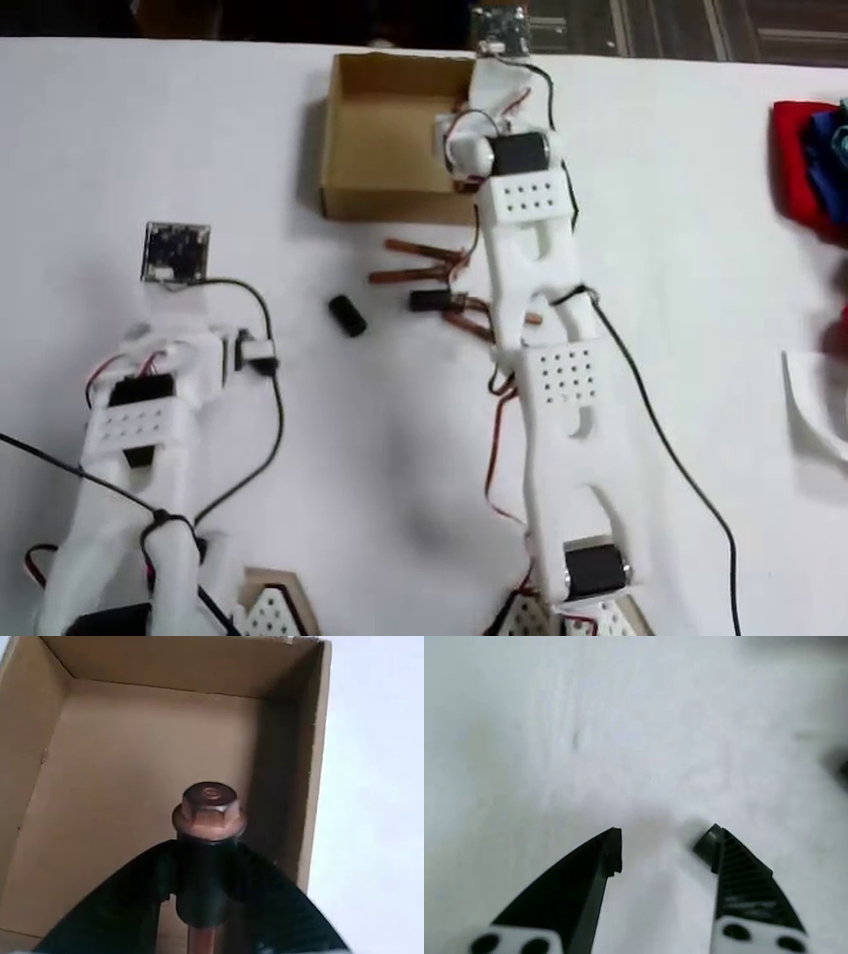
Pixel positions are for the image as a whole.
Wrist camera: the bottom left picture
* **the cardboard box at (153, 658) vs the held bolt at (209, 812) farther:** The cardboard box.
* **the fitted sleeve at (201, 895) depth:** 128 mm.
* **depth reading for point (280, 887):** 109 mm.
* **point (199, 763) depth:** 209 mm.
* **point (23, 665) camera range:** 195 mm.
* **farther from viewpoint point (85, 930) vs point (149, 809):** Point (149, 809).
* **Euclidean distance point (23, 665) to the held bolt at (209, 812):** 144 mm.
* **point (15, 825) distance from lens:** 203 mm.
